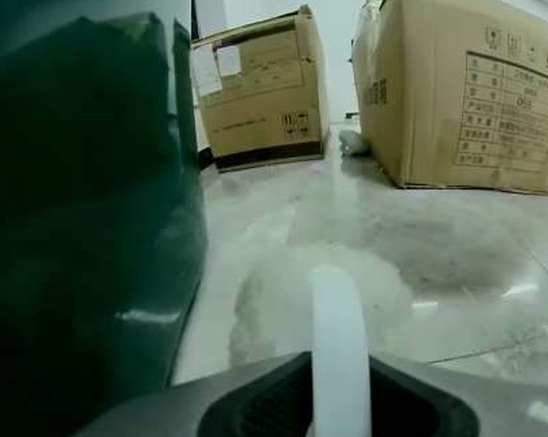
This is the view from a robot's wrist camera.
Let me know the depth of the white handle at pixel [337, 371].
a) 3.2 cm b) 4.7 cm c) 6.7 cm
c
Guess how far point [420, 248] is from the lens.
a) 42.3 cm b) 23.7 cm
b
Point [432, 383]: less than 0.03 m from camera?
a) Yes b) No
b
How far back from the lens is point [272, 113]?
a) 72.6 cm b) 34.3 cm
a
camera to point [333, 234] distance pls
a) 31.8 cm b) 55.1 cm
a
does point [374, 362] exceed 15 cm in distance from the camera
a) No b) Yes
a
